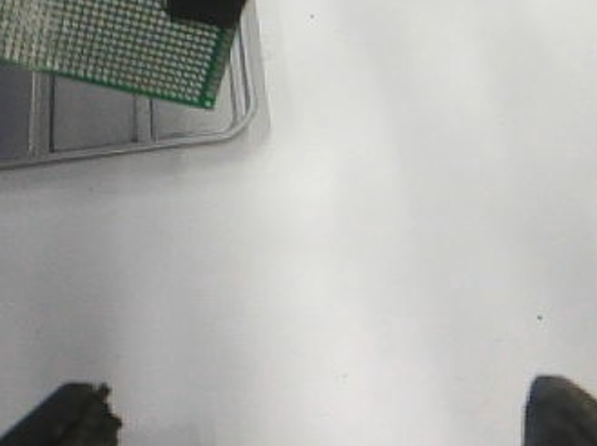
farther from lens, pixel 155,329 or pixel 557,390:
pixel 155,329
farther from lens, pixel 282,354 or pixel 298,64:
pixel 298,64
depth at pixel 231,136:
0.389 meters
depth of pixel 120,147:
0.388 meters
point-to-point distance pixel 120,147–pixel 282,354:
0.119 meters
